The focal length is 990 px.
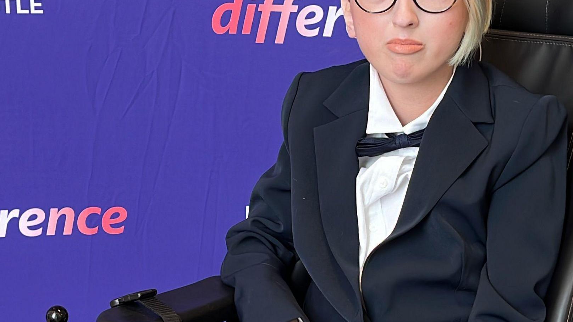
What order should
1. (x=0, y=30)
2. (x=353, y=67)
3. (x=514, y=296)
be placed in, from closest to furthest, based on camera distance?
(x=514, y=296)
(x=353, y=67)
(x=0, y=30)

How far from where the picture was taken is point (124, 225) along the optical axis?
103 inches

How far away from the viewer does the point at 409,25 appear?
4.93 feet

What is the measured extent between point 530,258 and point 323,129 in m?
0.41

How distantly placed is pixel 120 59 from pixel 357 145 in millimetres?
1042

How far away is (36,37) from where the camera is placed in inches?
97.5

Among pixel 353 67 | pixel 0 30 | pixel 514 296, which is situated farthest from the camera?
pixel 0 30

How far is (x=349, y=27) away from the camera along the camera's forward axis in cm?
167

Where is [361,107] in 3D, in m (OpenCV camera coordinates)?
(0.12, -0.09, 1.66)

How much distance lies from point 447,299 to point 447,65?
1.23ft

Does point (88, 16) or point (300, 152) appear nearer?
point (300, 152)

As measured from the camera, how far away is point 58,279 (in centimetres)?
263

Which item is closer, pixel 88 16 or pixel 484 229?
pixel 484 229

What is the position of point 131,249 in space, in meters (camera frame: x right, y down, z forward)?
(-0.41, 0.24, 2.63)

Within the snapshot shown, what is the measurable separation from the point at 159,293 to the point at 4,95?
0.90 metres

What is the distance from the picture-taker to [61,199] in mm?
2580

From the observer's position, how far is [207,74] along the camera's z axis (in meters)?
2.52

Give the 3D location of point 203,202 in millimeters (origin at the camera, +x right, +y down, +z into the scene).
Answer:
(-217, 109, 2592)

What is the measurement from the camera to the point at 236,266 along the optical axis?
5.47 ft

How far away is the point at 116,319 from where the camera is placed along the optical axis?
4.86 feet

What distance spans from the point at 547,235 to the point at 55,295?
155 centimetres

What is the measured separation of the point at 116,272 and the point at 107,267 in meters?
0.03

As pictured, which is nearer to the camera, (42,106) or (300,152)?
(300,152)
